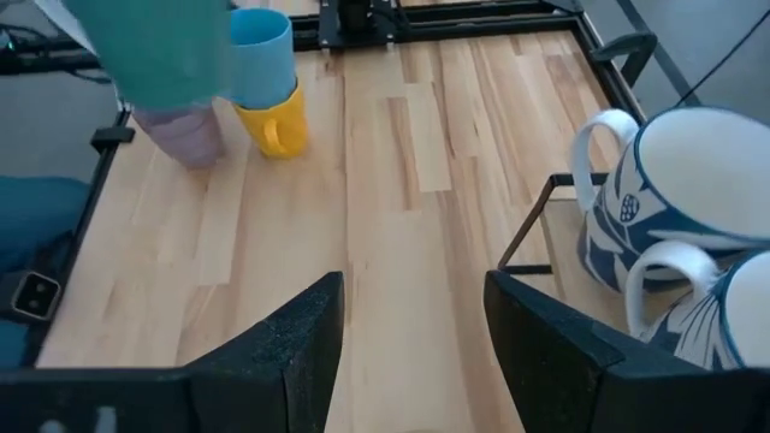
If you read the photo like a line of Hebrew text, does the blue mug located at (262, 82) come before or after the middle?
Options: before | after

after

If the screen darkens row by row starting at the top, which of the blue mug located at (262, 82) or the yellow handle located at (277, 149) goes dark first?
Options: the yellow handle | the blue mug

the blue mug

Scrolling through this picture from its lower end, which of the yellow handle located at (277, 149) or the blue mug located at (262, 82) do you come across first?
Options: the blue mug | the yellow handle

the yellow handle

